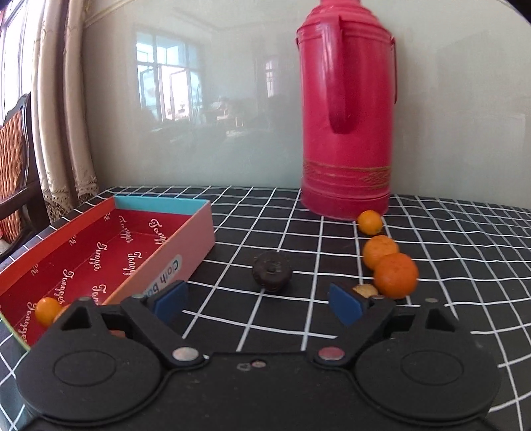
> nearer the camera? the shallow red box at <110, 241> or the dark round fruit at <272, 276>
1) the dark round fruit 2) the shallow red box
1) the dark round fruit
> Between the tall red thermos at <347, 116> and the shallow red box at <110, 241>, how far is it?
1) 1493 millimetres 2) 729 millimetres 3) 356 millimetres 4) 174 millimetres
3) 356 millimetres
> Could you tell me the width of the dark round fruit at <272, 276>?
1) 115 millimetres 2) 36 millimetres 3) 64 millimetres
2) 36 millimetres
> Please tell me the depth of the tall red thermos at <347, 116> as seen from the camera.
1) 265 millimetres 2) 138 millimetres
1) 265 millimetres
